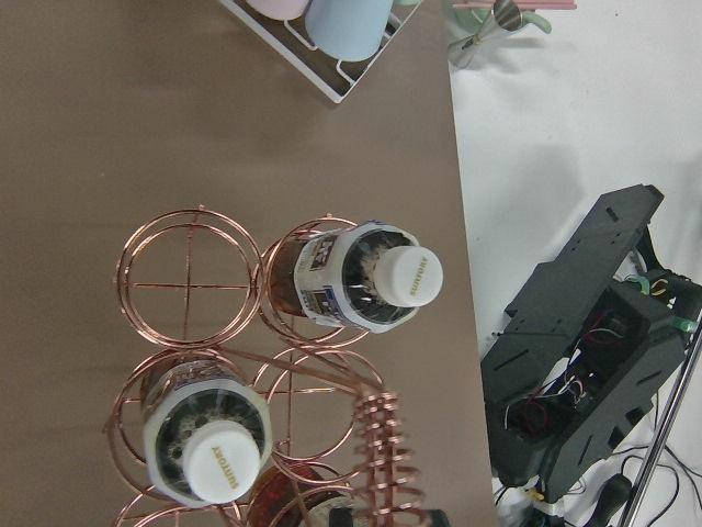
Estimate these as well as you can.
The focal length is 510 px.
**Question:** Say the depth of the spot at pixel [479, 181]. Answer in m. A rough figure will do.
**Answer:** 0.76 m

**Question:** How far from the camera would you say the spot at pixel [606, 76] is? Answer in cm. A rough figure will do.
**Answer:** 88 cm

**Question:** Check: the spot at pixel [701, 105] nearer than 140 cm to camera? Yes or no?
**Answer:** yes

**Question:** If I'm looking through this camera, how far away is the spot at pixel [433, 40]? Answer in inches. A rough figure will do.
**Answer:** 25 in

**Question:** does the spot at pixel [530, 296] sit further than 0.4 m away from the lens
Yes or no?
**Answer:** yes

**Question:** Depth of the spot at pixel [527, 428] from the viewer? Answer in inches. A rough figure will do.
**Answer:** 24 in

